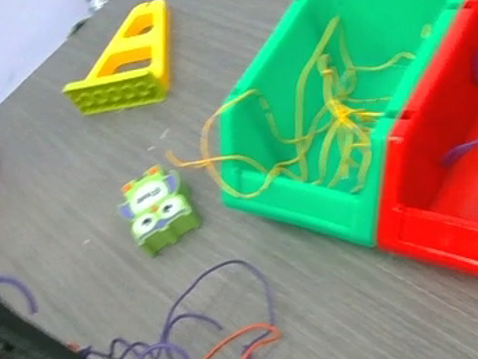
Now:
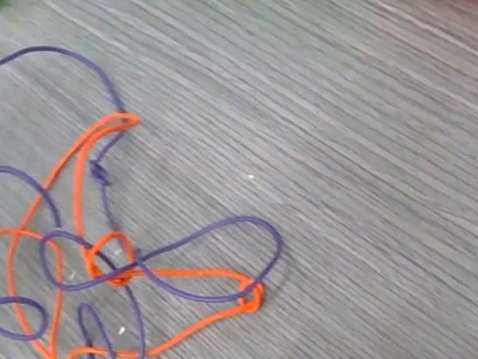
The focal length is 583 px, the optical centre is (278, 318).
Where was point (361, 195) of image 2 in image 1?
out of view
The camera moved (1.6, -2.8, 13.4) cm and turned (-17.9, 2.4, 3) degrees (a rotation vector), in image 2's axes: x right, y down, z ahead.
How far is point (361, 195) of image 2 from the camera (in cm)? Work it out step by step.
Match in image 1: out of view, so can't triangulate
Estimated depth ≈ 20.7 cm
